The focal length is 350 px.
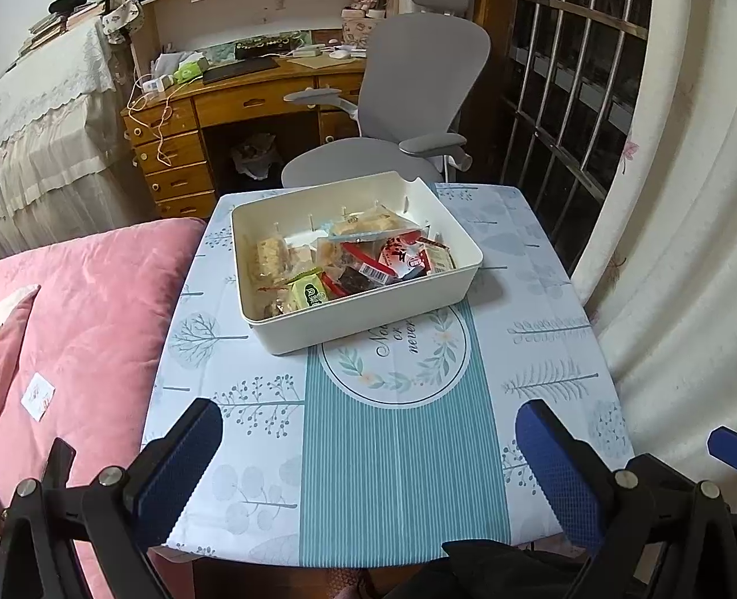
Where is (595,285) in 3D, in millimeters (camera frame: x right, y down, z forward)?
(374, -24, 493)

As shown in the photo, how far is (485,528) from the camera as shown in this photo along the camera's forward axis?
1.022ft

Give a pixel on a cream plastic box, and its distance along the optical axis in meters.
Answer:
[384,316], 0.462 meters

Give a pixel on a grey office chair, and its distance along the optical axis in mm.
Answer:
[413, 86], 977 mm

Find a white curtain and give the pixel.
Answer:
(709, 201)

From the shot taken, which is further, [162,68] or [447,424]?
[162,68]

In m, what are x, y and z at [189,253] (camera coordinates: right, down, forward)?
(-0.451, -0.118, 0.798)

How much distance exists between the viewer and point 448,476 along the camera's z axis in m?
0.354

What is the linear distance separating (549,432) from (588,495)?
2.6cm

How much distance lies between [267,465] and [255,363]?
0.463 feet

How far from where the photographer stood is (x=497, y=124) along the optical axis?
1.047 metres

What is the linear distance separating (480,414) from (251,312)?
0.311 m

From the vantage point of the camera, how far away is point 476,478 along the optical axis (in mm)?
350

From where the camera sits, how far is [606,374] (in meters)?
0.428

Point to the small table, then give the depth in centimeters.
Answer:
(396, 463), 36.5 centimeters

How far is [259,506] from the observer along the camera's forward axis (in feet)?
1.075

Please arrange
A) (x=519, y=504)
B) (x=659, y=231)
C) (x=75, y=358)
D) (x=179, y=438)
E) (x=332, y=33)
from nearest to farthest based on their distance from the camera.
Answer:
(x=179, y=438) → (x=519, y=504) → (x=659, y=231) → (x=75, y=358) → (x=332, y=33)

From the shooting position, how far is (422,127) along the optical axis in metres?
1.000

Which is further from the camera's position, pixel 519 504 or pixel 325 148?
pixel 325 148

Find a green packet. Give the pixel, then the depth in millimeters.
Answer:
[310, 291], 424 millimeters

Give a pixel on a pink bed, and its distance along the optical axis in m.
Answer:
(76, 328), 0.619 m

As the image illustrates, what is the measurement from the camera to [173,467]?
0.078 m

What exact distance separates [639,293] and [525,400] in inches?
8.41
